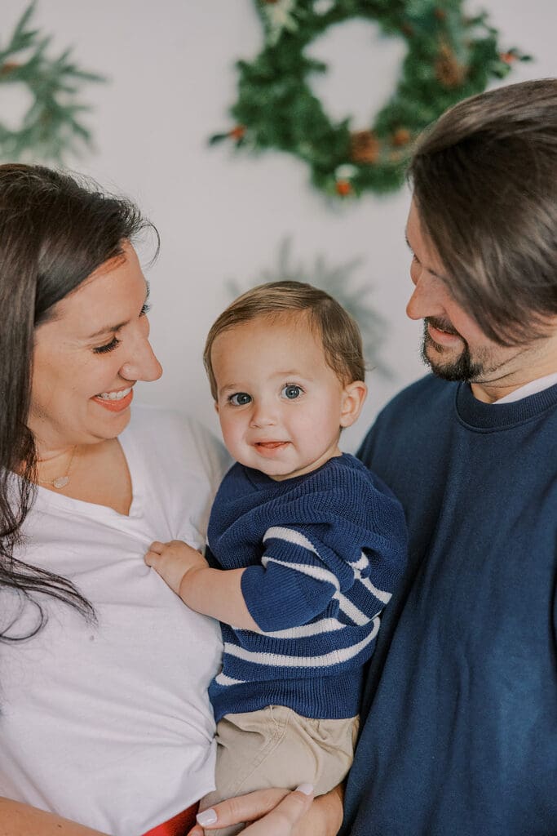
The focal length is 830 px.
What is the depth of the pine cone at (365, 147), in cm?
268.6
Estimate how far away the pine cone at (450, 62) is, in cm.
259.6
